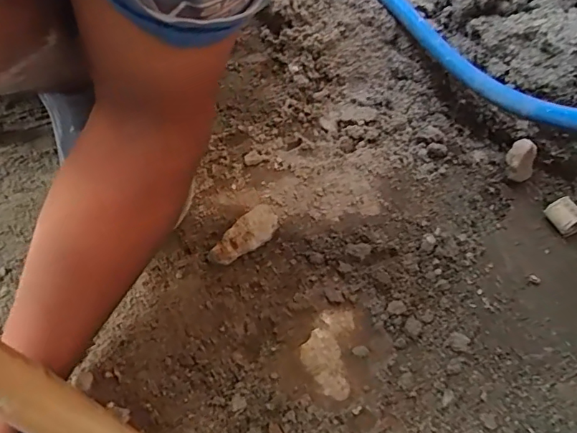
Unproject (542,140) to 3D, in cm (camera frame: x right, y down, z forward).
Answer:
(24.8, -7.4, 44.4)

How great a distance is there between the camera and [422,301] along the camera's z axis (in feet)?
1.352

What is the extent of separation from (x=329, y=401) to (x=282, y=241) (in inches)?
5.79

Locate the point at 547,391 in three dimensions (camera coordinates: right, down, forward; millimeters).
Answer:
(216, 146, 378)

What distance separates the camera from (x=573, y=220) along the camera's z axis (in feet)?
1.393

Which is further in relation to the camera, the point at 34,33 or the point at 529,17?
the point at 529,17

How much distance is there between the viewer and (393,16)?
49.1 cm

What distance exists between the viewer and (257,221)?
1.364 ft

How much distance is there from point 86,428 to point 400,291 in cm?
26.3

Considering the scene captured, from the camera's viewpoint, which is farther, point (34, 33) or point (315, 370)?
point (315, 370)

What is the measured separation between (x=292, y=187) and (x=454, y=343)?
0.207 metres

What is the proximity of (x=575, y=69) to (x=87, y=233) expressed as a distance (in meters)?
0.422

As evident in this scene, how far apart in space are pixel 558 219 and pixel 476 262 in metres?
0.095

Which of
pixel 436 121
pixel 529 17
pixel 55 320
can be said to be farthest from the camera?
pixel 436 121

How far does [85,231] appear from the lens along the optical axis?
31.8 cm

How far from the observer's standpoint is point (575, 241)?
43.5cm

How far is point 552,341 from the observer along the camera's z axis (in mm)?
389

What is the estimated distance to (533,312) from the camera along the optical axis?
40.2 centimetres

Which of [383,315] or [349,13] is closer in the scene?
[383,315]

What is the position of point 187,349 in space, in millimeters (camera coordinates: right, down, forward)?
(-84, 111, 392)

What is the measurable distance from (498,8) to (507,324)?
0.296m

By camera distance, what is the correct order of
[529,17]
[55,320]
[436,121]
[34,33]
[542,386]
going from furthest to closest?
[436,121]
[529,17]
[542,386]
[55,320]
[34,33]

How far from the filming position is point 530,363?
384 mm
